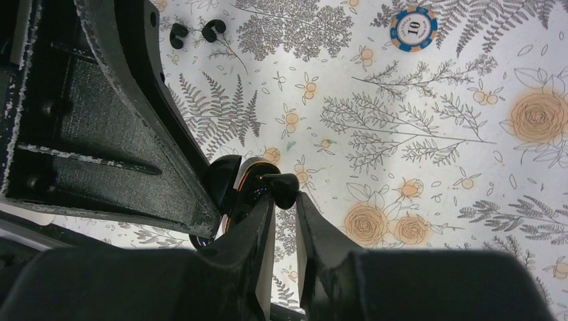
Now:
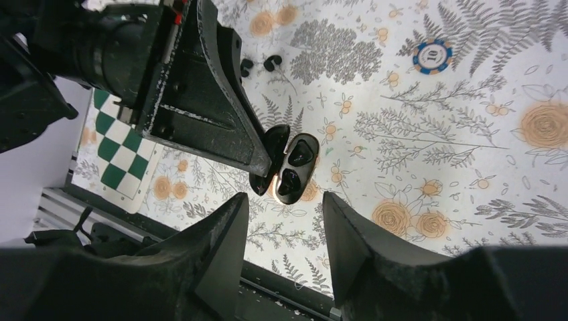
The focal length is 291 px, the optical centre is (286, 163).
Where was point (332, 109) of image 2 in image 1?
[293, 93]
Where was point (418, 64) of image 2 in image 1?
[397, 38]
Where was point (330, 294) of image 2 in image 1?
[299, 309]
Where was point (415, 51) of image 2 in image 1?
[393, 22]
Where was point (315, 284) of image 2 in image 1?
[281, 299]
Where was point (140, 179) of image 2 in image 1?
hidden
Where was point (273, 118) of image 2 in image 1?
[219, 104]
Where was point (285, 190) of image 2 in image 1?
moved
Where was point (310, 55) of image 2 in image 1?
[262, 22]
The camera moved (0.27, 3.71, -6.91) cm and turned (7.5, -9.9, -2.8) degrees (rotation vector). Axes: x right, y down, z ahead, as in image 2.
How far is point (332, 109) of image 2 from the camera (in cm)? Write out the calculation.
In image 1: (293, 93)
Lens distortion: small
With the camera's turn undone = (293, 93) rotated by (-7.5, 9.9, 2.8) degrees = (346, 133)
Disparity in y = 133 - 109 = 24 px
Pixels from centre = 133 - 163 = -30 px
Depth = (focal length · move down - pixels from centre · move ahead) / disparity = (291 · 3.71 - (-30) · (-6.91)) / 24 = (1079.61 - 207.3) / 24 = 872.31 / 24 = 36.3 cm
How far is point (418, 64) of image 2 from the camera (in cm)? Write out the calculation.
In image 1: (397, 38)
Lens distortion: small
With the camera's turn undone = (397, 38) rotated by (-7.5, 9.9, 2.8) degrees = (458, 79)
Disparity in x = 458 - 418 = 40 px
Pixels from centre = 458 - 286 = 172 px
Depth = (focal length · move right - pixels from centre · move ahead) / disparity = (291 · 0.27 - 172 · (-6.91)) / 40 = (78.57 - (-1188.52)) / 40 = 1267.09 / 40 = 31.7 cm
